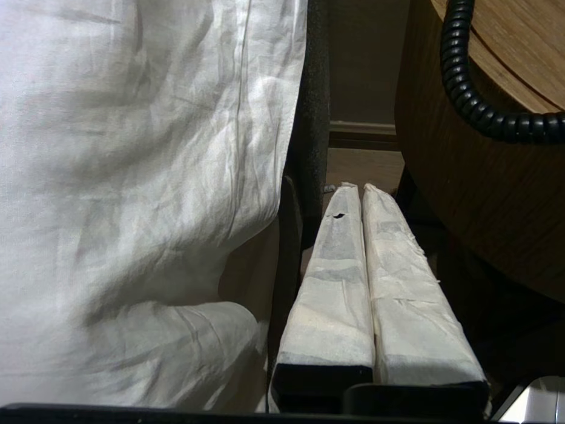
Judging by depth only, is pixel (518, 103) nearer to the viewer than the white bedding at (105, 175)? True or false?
False

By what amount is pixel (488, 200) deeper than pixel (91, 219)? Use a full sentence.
Relative to the camera, pixel (488, 200) is deeper than pixel (91, 219) by 92 mm.

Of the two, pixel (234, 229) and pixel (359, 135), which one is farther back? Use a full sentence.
Of pixel (234, 229) and pixel (359, 135), the one farther from the camera is pixel (359, 135).

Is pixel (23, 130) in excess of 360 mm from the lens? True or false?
False

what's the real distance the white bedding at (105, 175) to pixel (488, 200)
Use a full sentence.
The distance of the white bedding at (105, 175) from pixel (488, 200) is about 231 mm.

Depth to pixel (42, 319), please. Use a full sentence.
Pixel (42, 319) is at a depth of 150 mm.

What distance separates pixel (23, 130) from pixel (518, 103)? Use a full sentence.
From pixel (23, 130) to pixel (518, 103) it is 229 mm.

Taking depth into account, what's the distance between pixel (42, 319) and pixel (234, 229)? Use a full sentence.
The direct distance between pixel (42, 319) and pixel (234, 229) works out to 92 mm.

